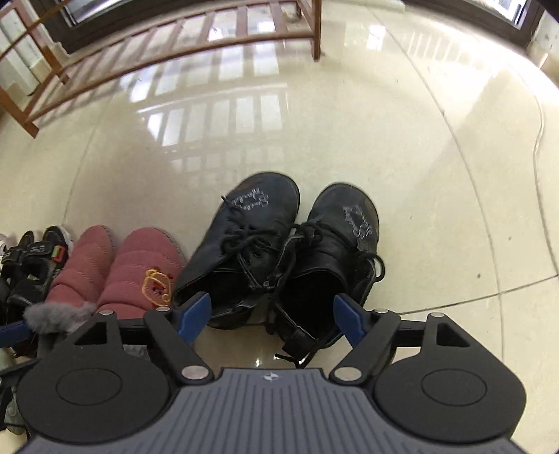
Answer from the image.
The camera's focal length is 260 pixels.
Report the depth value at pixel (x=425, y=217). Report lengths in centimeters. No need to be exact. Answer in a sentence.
The depth of pixel (x=425, y=217) is 27 centimeters.
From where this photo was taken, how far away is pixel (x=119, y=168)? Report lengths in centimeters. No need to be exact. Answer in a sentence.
From where the picture was taken, pixel (x=119, y=168) is about 32 centimeters away.
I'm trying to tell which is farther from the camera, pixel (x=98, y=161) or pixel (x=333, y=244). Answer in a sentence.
Between pixel (x=98, y=161) and pixel (x=333, y=244), the more distant from the lens is pixel (x=98, y=161).
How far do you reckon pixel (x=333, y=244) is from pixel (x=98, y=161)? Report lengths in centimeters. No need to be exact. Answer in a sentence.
The estimated distance from pixel (x=98, y=161) to pixel (x=333, y=244) is 38 centimeters.
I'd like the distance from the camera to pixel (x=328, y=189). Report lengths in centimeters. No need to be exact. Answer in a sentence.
The camera sees pixel (x=328, y=189) at a depth of 26 centimeters.
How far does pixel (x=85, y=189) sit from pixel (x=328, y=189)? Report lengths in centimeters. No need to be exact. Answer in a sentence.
As the crow flies, pixel (x=328, y=189) to pixel (x=85, y=189) is 35 centimeters.
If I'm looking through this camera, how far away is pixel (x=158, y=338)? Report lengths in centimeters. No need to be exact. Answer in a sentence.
From where the picture was taken, pixel (x=158, y=338) is about 7 centimeters away.
